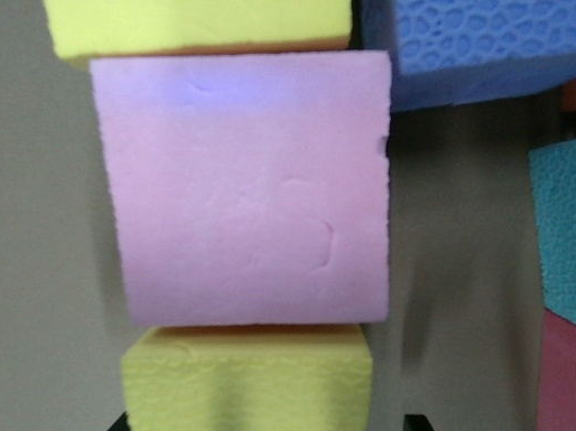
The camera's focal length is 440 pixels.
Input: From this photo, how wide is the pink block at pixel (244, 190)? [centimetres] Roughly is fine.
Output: About 6 centimetres.
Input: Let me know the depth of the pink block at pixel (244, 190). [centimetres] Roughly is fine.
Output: Maybe 10 centimetres.
